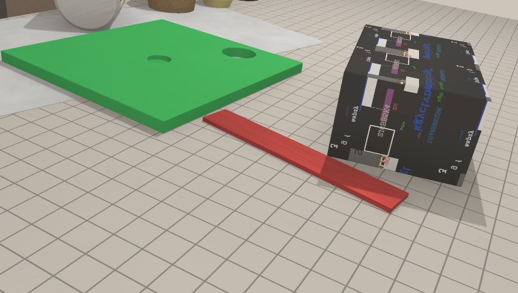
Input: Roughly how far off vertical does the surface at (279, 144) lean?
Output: 90 deg
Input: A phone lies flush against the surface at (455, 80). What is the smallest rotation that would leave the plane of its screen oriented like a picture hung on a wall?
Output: 90 deg
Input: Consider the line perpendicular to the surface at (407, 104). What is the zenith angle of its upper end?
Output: 90 deg
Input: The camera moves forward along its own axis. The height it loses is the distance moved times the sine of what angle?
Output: 28 deg
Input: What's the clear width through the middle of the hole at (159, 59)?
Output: 24 millimetres
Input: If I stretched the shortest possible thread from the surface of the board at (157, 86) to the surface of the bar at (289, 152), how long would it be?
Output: 5 millimetres
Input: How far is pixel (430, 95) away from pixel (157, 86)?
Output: 228 millimetres
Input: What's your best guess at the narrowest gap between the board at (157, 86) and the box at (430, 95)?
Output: 61 millimetres
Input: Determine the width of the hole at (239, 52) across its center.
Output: 38 millimetres
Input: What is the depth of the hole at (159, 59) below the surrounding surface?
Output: 4 millimetres
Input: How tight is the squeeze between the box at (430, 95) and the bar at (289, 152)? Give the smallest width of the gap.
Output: 5 millimetres
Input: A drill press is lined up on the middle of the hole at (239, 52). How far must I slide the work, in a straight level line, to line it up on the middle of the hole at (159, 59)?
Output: 93 millimetres
